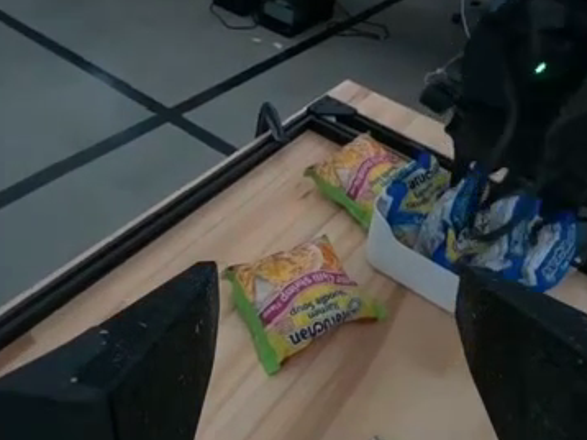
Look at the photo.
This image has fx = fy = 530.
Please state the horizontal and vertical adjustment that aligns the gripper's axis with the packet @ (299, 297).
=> Left 0.9 cm, down 21.8 cm
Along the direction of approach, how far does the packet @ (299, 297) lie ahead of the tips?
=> 36.7 cm
